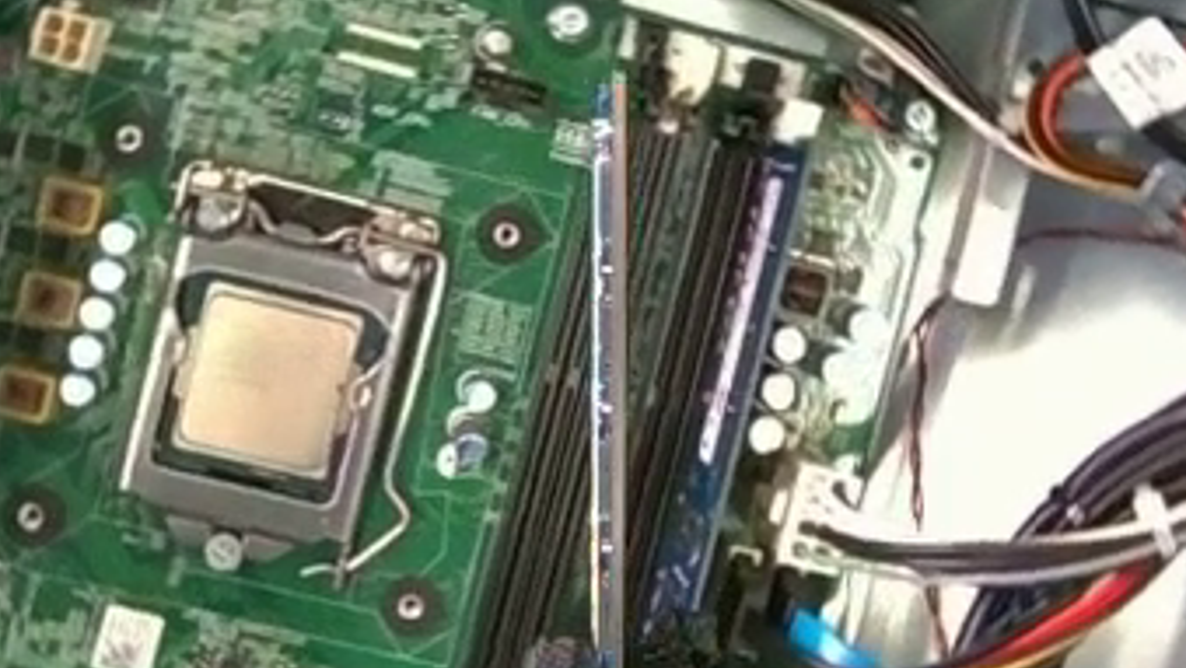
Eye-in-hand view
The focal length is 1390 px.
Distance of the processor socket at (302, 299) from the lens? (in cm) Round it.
26

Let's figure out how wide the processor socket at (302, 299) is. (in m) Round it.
0.05

